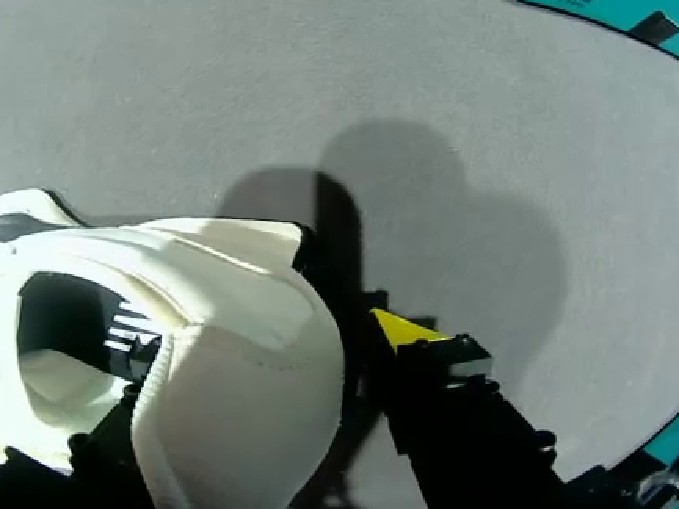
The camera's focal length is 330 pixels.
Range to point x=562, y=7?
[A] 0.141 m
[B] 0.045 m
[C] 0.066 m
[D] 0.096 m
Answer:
A
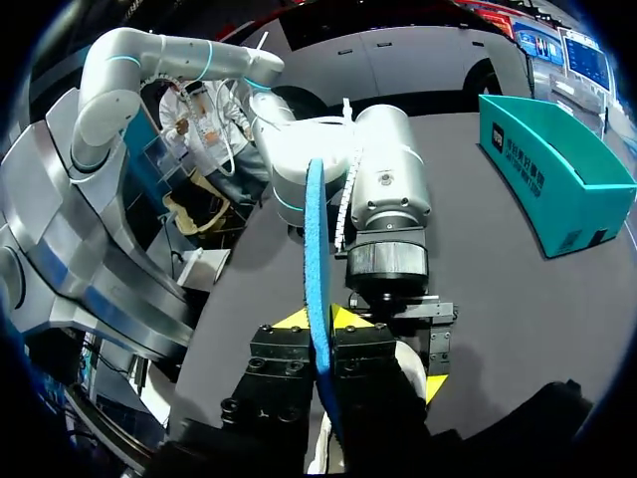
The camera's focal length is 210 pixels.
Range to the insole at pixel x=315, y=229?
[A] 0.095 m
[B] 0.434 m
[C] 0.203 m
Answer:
A
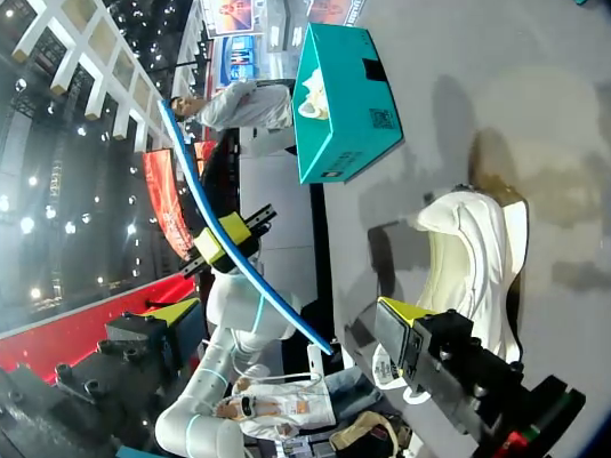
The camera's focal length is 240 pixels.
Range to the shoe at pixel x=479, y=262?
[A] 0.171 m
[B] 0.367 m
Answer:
A
